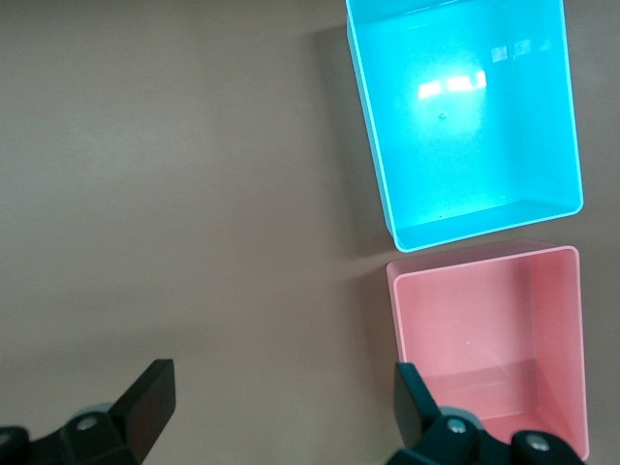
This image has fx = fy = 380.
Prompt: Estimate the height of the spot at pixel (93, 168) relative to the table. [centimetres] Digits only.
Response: 0.0

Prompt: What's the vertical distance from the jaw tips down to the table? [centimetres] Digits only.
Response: 41.0

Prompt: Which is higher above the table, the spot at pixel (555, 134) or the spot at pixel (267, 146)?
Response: spot at pixel (555, 134)

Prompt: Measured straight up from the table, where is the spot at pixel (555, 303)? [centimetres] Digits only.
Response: 5.1

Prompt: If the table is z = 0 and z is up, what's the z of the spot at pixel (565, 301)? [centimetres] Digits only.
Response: 7.2

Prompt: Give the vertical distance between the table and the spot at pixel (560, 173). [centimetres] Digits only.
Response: 7.5

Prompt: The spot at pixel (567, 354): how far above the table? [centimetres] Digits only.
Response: 6.9

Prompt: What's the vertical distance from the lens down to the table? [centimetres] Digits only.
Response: 56.2

